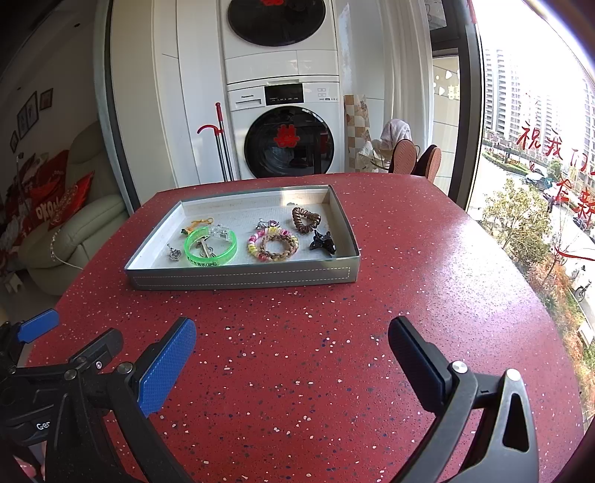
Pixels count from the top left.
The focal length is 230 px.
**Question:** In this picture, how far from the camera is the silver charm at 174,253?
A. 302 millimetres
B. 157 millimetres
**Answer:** A

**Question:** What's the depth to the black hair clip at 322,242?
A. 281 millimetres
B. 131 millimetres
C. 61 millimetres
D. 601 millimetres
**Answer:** A

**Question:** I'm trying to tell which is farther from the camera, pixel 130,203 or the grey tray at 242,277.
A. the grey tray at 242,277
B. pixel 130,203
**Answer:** B

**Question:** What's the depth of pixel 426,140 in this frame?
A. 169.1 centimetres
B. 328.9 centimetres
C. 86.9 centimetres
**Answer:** C

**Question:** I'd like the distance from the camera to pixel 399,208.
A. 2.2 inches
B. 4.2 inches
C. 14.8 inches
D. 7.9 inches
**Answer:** C

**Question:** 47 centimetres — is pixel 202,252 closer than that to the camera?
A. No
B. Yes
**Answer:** B

